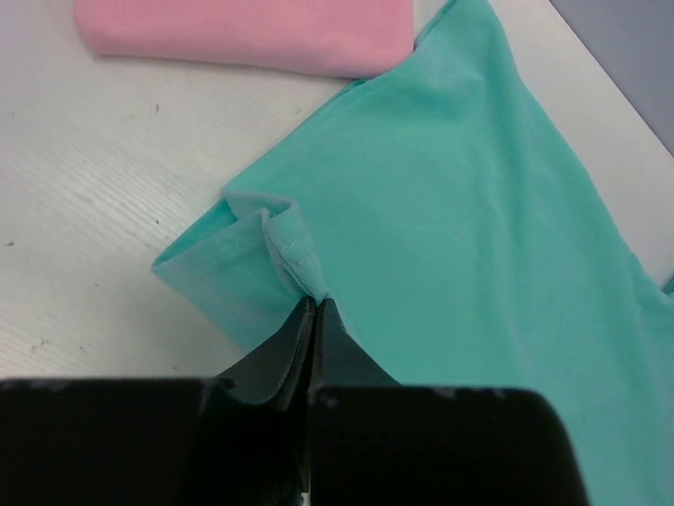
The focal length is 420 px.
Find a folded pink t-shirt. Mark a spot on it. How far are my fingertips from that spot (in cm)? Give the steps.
Where the fingertips would meet: pixel (320, 305), depth: about 14.9 cm
Folded pink t-shirt: pixel (242, 26), depth: about 24.3 cm
Ahead = object depth - fingertip depth = 24.3 - 14.9 = 9.4 cm
Right of the fingertips: about -4.9 cm
Down from the fingertips: about -15.4 cm
Total distance = sqrt(ahead^2 + right^2 + down^2) = sqrt(9.4^2 + (-4.9)^2 + (-15.4)^2) = 18.7 cm
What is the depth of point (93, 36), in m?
0.222
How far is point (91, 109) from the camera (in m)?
0.237
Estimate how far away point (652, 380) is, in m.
0.407
